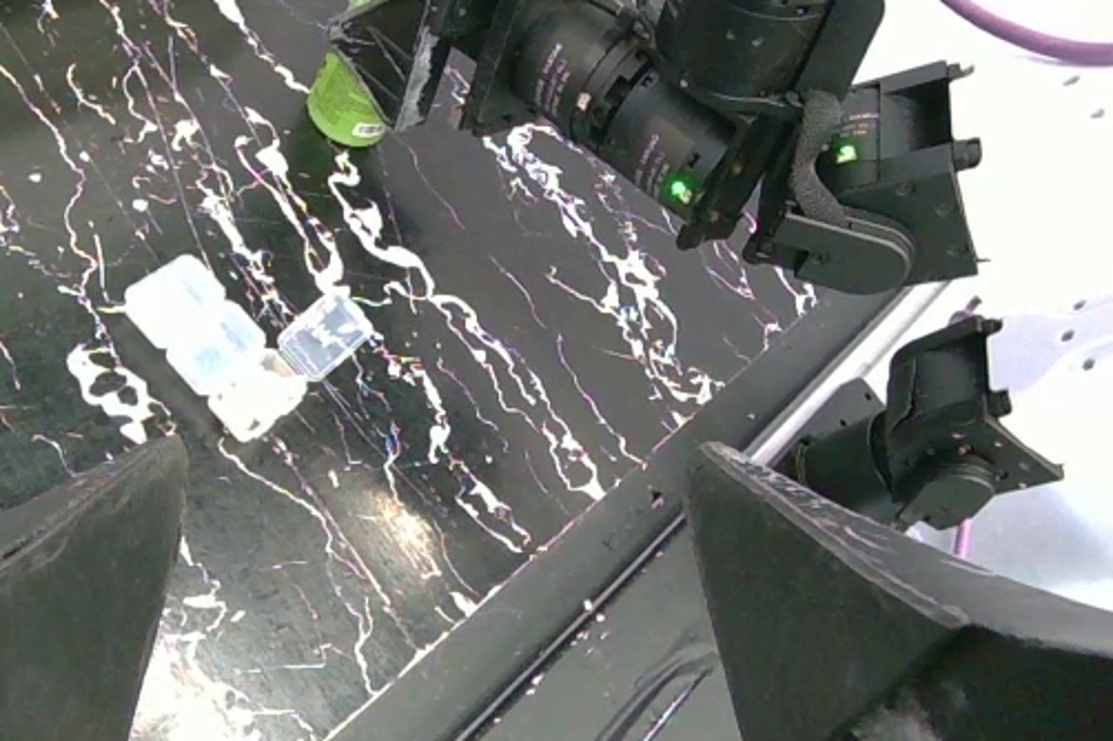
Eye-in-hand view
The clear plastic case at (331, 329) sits 40.8 centimeters from the camera.
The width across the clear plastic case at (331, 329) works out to 2.8 centimeters.
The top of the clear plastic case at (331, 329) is 3.2 centimeters above the table.
